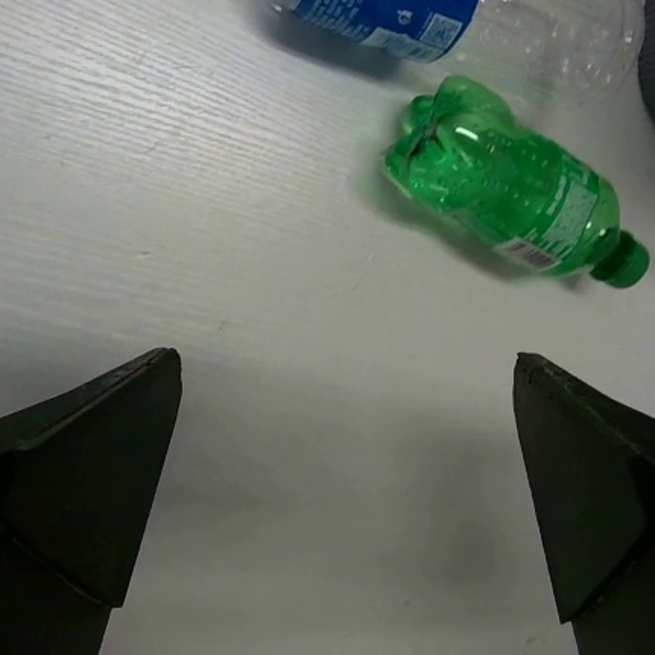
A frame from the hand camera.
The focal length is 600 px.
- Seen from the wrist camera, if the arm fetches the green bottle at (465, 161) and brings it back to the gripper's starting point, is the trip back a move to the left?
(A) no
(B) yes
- (B)
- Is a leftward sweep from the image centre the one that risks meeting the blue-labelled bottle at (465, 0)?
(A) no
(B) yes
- (A)
